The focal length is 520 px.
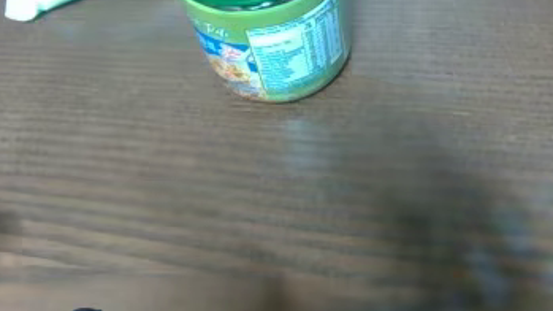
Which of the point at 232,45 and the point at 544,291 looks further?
the point at 232,45

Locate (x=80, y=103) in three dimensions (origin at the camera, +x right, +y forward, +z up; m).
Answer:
(-0.092, 0.262, 0.024)

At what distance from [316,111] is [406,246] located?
0.075 m

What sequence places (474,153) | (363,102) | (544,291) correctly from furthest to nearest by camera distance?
(363,102) → (474,153) → (544,291)

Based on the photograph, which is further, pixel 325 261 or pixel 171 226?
pixel 171 226

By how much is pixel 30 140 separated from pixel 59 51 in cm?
5.5

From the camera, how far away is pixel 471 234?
0.189 metres

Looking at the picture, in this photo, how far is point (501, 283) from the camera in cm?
17.7

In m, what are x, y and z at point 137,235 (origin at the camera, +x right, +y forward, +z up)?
(-0.055, 0.218, -0.032)

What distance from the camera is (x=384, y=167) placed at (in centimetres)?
21.1

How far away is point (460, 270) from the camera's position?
7.18 inches

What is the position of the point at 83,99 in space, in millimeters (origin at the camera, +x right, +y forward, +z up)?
(-91, 263, 27)

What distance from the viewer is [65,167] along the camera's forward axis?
0.243m

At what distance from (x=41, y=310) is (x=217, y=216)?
0.240 feet

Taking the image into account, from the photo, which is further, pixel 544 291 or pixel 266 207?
pixel 266 207

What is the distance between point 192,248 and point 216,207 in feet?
0.063

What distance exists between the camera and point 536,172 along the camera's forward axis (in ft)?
0.642

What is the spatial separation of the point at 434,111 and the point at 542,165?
5.1cm

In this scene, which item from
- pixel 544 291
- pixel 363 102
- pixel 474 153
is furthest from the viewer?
pixel 363 102

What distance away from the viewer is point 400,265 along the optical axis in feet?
0.617

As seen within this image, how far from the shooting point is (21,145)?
0.255 meters

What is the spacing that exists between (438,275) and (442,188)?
0.037m

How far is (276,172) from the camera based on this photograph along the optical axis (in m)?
0.220
